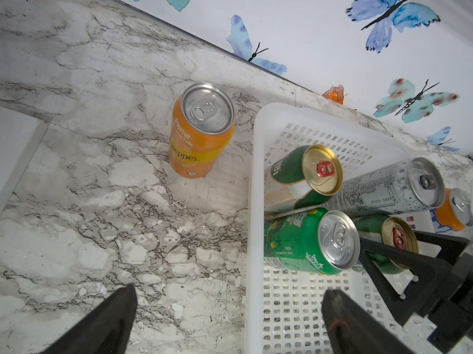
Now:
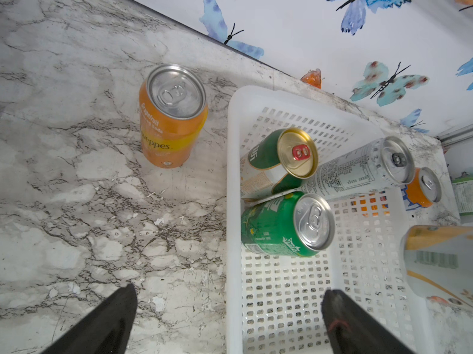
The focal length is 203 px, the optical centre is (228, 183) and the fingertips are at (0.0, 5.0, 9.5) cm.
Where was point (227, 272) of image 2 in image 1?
[247, 283]
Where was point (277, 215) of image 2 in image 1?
[300, 231]
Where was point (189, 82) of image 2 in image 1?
[219, 99]
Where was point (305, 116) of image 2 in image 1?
[329, 132]
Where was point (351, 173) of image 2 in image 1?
[375, 193]
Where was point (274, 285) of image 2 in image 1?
[292, 302]
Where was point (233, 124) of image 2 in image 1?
[258, 139]
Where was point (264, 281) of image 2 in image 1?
[281, 297]
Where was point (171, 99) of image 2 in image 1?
[202, 115]
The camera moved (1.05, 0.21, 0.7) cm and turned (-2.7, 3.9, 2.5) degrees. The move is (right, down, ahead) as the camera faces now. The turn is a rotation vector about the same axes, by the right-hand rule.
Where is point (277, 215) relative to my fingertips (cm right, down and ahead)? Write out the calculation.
Match in image 1: (300, 231)
Lens distortion: small
With the camera's turn undone = (300, 231) rotated by (2.7, -3.9, -2.5) degrees = (286, 217)
Shift in x = 286 - 277 = 9 px, too small to triangulate
Estimated depth ≈ 20.9 cm
Right of the camera ≈ 5.1 cm
Down from the camera ≈ 3.1 cm
From the fingertips = (right, down, depth) - fingertips = (5.1, 3.1, 20.9) - (0.0, 5.0, 9.5) = (5.1, -1.9, 11.4) cm
Would closing now pinch that exact spot? no
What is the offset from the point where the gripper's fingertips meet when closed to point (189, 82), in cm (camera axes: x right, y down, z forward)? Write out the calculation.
Match in image 1: (219, 99)
Lens distortion: small
With the camera's turn undone = (219, 99) rotated by (2.7, -3.9, -2.5) degrees = (201, 88)
Shift in x = 201 - 189 = 12 px
Pixels from centre = 201 - 228 = -27 px
Depth = (focal length · move right - pixels from centre · move ahead) / shift = (203 · 1.05 - (-27) · 0.7) / 12 = (213.15 - (-18.9)) / 12 = 232.05 / 12 = 19.3 cm
Right of the camera ≈ -3.7 cm
Down from the camera ≈ -9.0 cm
From the fingertips = (right, down, depth) - fingertips = (-3.7, -9.0, 19.3) - (0.0, 5.0, 9.5) = (-3.7, -14.0, 9.8) cm
Would closing now pinch that exact spot? no
